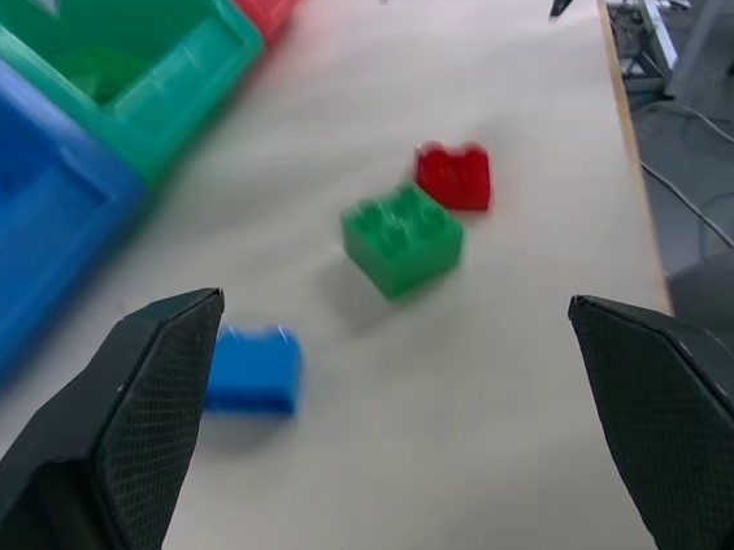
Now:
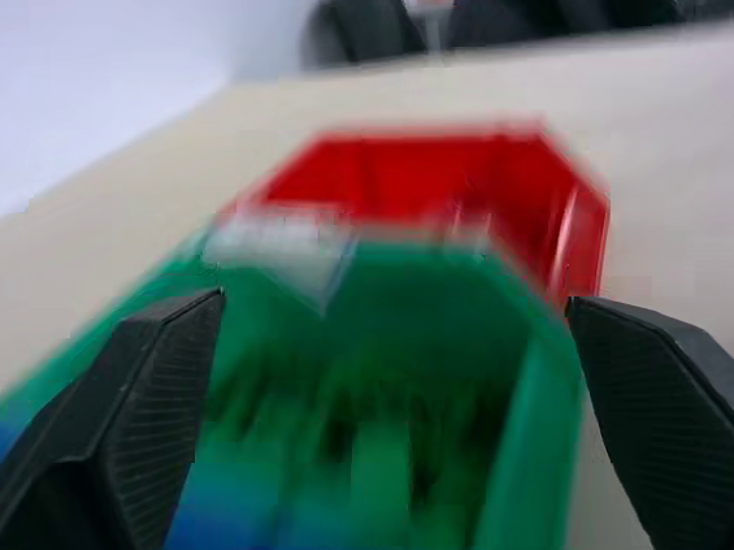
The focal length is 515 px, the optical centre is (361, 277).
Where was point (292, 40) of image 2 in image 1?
out of view
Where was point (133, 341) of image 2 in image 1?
on the gripper
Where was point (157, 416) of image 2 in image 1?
on the gripper
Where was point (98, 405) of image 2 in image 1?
on the gripper
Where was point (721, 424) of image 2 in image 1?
on the gripper
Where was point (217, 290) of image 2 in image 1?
on the gripper
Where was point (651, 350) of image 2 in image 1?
on the gripper
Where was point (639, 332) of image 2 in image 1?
on the gripper
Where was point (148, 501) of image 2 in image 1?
on the gripper
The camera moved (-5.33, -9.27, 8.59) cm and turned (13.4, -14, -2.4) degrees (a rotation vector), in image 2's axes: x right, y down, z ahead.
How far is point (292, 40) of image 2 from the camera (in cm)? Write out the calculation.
Match in image 1: out of view, so can't triangulate
Estimated depth ≈ 88.4 cm
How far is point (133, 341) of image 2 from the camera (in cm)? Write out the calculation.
Match in image 1: it moves with the camera, so can't triangulate
Estimated depth ≈ 7.2 cm
